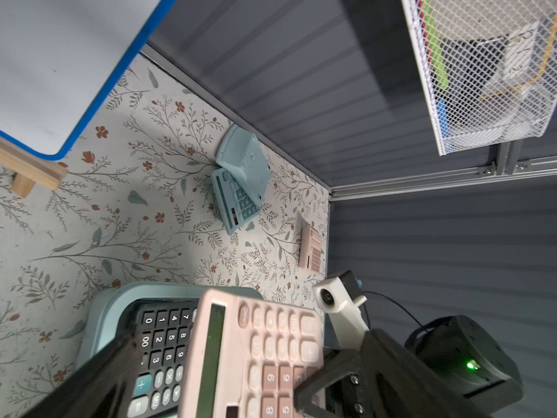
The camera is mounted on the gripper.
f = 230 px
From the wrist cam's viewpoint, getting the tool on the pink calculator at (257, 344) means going down.
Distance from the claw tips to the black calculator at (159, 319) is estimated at 22.6 centimetres.
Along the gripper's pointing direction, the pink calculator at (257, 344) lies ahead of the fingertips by 6.1 centimetres.
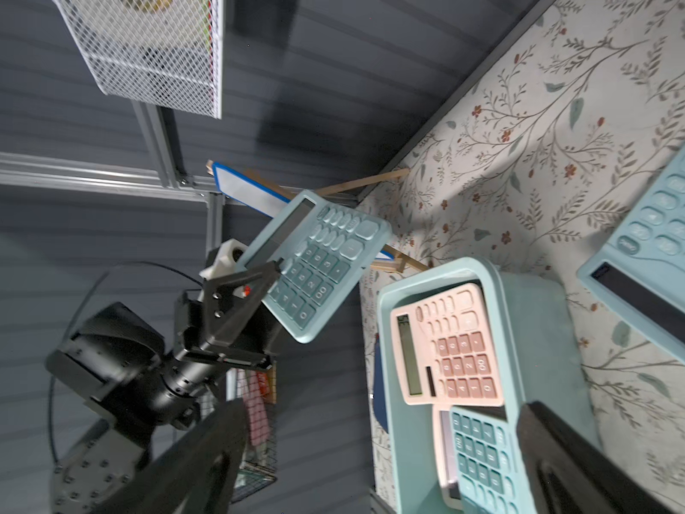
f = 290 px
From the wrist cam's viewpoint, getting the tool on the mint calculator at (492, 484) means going down.
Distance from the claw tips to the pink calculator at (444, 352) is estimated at 27.3 centimetres.
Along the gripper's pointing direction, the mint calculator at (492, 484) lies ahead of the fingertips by 10.9 centimetres.
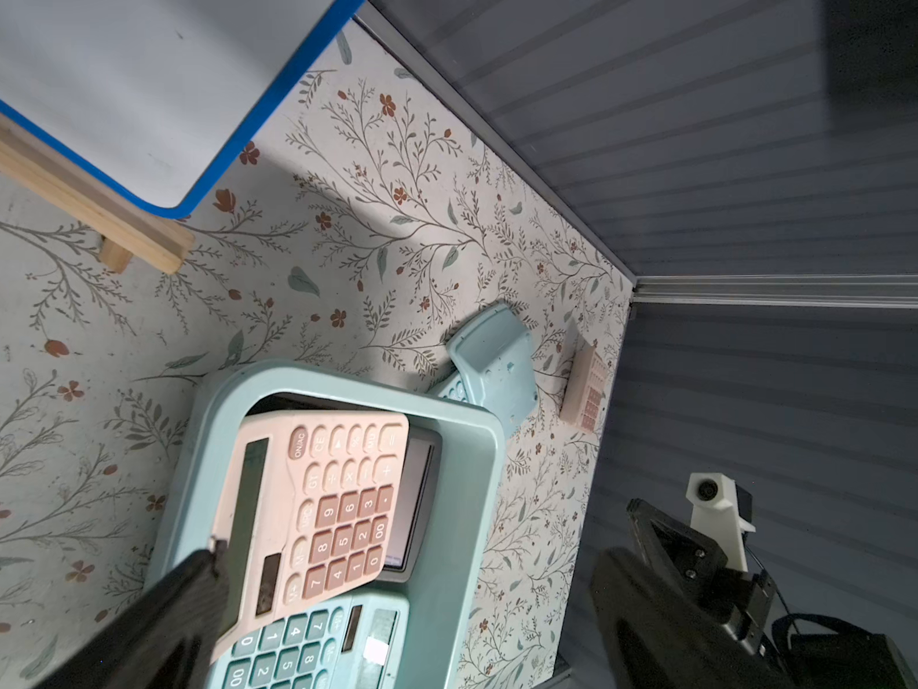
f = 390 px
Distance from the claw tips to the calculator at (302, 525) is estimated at 15.6 centimetres.
